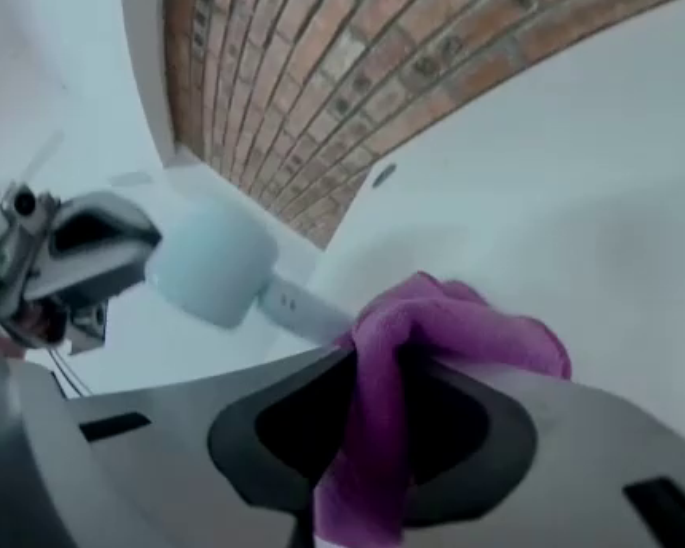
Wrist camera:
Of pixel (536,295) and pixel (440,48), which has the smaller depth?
Pixel (536,295).

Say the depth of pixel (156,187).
1.001 metres.

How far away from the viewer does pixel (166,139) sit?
0.826 metres.

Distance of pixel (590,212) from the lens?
0.104 metres.

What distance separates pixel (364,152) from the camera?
0.528 metres.

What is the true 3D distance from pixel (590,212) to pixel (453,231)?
0.121 metres.

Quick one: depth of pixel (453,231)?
0.213 metres.

